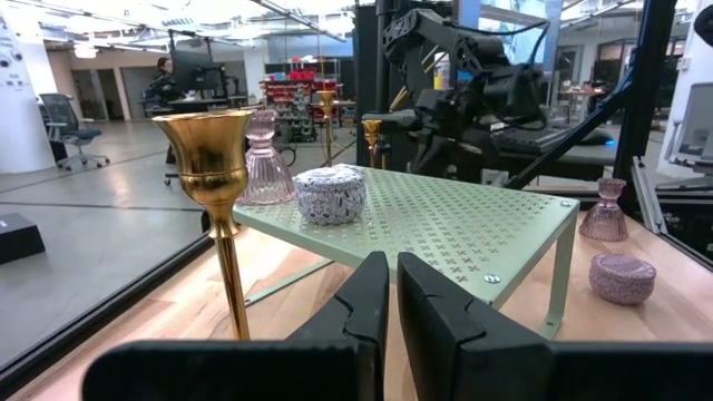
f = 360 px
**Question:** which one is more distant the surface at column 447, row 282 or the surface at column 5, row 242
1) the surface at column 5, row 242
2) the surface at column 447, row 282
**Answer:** 1

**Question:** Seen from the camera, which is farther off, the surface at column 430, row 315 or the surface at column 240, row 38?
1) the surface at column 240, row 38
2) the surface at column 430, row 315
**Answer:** 1

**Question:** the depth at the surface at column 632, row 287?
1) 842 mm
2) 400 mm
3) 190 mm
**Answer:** 2

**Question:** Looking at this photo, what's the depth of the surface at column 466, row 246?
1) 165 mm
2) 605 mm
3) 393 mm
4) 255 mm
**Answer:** 4

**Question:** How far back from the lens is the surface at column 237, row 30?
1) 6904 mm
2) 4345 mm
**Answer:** 2

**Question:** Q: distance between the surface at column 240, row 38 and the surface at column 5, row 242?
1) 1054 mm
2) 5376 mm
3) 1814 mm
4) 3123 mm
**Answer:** 4

